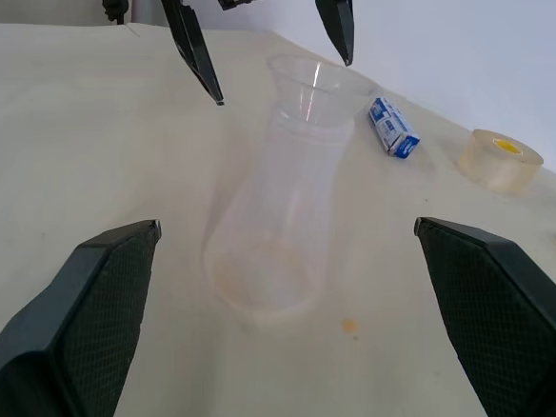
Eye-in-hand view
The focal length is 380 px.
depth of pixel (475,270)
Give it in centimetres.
Approximately 7.5 centimetres.
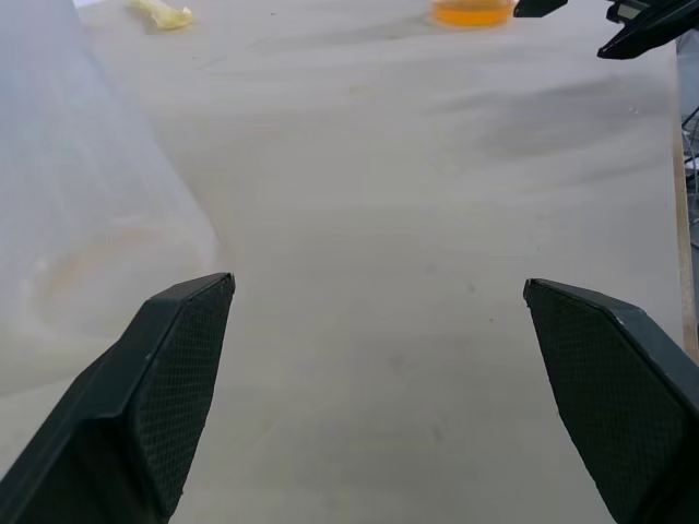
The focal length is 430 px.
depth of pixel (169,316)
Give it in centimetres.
Approximately 7.0 centimetres.
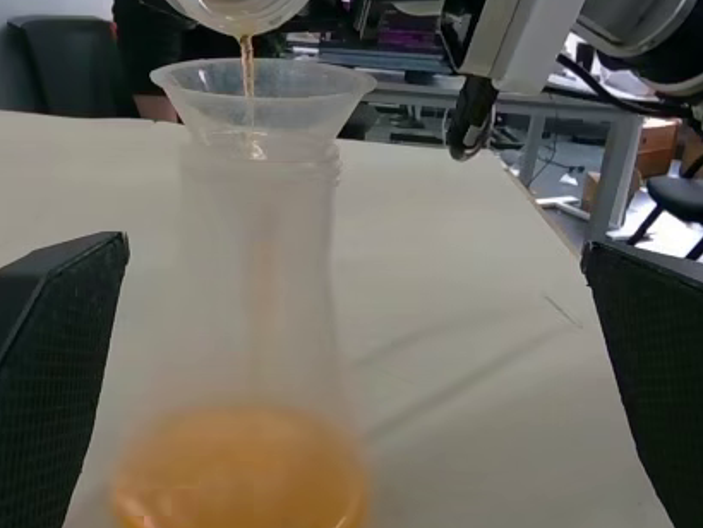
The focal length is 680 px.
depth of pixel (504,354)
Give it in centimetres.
Approximately 34.6 centimetres.
